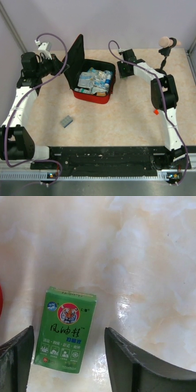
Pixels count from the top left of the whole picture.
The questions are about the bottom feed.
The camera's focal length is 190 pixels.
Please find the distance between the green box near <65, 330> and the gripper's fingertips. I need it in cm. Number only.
1.4
